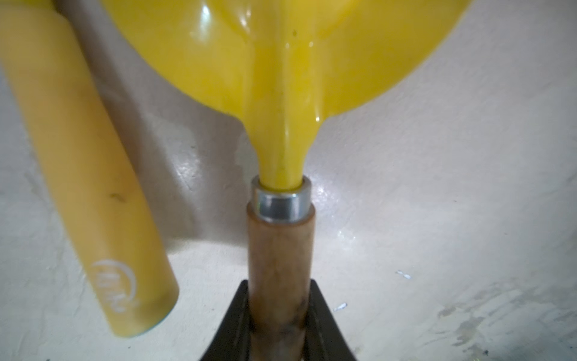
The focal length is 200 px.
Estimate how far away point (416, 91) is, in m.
0.085
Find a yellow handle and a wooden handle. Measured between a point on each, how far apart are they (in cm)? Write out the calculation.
Yellow handle: pixel (83, 159), depth ~ 5.9 cm
Wooden handle: pixel (277, 294), depth ~ 6.2 cm
Gap in the image plane ~ 6.9 cm
Depth gap = 6.2 - 5.9 = 0.3 cm
Distance = sqrt(gap in the image plane**2 + depth gap**2) = sqrt(6.9**2 + 0.3**2) = 6.9 cm
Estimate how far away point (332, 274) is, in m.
0.128
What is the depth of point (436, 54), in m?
0.080
